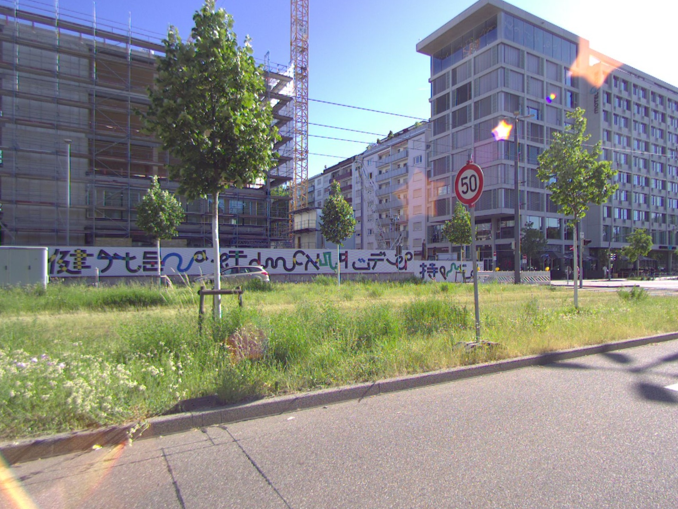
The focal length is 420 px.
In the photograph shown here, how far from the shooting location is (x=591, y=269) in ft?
181

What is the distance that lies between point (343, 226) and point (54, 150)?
25928 millimetres

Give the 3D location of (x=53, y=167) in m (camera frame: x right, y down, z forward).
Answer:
(-23.47, -6.91, 35.83)

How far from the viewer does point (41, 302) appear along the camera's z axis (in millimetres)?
13919

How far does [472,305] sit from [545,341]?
23.3ft

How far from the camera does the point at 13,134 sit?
34.6 metres

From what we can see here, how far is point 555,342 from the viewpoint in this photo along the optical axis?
6.74 meters

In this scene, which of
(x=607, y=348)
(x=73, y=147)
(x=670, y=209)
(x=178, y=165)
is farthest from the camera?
(x=670, y=209)

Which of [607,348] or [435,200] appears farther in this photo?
[435,200]

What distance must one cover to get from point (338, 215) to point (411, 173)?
56.2m

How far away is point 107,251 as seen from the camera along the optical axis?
102 ft

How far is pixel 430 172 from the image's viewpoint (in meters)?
67.2

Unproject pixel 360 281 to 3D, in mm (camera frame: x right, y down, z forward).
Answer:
(1294, 1573, 25567)

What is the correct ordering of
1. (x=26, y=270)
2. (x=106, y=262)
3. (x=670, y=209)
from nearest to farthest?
(x=26, y=270) < (x=106, y=262) < (x=670, y=209)

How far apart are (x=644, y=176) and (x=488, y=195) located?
3433 cm

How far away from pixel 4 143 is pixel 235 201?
18.1 metres

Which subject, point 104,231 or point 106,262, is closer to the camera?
point 106,262

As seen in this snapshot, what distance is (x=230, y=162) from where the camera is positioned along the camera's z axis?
22.1ft

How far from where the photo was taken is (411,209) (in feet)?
257

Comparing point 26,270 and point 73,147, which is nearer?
point 26,270

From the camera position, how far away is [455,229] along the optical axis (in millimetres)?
29330

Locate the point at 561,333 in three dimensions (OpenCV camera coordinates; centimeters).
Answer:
(380, 130, 709)

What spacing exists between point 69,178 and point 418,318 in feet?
118
